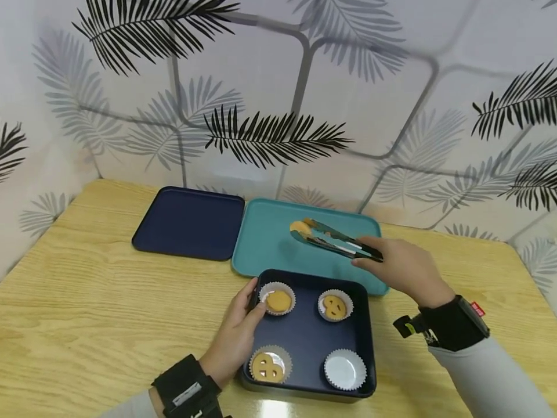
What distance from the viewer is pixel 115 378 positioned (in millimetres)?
411

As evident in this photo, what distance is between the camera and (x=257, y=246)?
59.4cm

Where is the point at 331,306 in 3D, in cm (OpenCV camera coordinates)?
(9.4, 18.9, 52.1)

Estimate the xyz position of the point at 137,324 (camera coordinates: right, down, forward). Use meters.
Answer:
(-0.212, 0.193, 0.463)

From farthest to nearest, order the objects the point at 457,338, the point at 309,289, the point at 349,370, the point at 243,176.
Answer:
the point at 243,176 → the point at 309,289 → the point at 349,370 → the point at 457,338

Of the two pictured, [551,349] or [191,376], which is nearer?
[191,376]

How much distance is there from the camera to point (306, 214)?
2.178 ft

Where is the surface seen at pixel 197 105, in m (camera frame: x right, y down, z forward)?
(-0.136, -0.193, 0.512)

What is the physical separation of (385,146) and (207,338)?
18.25 inches

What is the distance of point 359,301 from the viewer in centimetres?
49.6

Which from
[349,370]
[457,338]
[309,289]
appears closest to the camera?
[457,338]

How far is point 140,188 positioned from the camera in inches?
26.32

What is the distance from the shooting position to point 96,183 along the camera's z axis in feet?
2.20

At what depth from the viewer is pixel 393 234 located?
0.69 meters

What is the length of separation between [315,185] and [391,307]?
302 mm

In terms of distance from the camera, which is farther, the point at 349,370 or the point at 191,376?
the point at 349,370

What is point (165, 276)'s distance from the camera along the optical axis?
1.736ft

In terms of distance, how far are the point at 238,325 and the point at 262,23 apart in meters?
0.45

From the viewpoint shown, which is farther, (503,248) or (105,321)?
(503,248)

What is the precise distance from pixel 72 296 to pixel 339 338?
1.406 feet

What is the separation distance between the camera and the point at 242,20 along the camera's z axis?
0.41m

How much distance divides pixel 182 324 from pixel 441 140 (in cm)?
54.4

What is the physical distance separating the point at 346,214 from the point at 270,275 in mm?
274
